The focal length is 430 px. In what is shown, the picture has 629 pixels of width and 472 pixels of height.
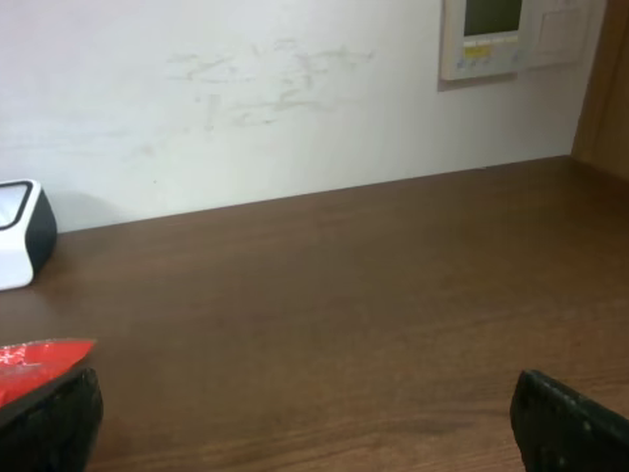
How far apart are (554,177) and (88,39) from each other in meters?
0.657

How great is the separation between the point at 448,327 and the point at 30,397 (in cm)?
33.6

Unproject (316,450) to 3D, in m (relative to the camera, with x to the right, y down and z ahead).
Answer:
(0.001, 0.137, 0.271)

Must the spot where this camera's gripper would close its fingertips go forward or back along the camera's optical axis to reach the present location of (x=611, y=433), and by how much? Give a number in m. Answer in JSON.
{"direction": "back", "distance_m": 0.028}

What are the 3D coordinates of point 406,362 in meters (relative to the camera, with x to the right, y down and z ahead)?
(0.071, 0.098, 0.332)

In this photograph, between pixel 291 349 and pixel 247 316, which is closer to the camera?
pixel 291 349

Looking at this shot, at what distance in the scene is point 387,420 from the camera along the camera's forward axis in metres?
0.287

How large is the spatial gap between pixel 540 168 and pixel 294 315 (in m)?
0.497

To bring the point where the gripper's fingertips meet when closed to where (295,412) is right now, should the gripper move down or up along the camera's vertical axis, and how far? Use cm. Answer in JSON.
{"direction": "down", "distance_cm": 8.9}

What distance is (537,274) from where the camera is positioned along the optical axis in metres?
0.422

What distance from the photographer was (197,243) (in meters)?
0.537

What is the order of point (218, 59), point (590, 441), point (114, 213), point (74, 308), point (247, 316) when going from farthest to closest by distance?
point (114, 213) > point (218, 59) > point (74, 308) > point (247, 316) > point (590, 441)

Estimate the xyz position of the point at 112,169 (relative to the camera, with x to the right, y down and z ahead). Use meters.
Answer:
(-0.278, -0.091, 0.574)

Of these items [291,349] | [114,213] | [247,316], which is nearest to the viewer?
[291,349]

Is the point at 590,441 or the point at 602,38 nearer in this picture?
the point at 590,441

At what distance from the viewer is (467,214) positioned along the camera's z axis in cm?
55.0

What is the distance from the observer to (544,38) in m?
0.610

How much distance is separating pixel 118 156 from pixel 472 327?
1.590 feet

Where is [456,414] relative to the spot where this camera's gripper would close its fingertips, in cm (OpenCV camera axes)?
(9.8, 8.6, 19.2)

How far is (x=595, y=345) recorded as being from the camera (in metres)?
0.333

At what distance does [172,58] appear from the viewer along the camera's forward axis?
0.524 metres

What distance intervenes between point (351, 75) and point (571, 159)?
15.53 inches

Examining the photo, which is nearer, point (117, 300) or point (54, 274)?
point (117, 300)

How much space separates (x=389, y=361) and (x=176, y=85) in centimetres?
42.8

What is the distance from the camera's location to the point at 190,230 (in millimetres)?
569

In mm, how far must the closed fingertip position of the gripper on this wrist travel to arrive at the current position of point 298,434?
211

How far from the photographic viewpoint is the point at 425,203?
58.9cm
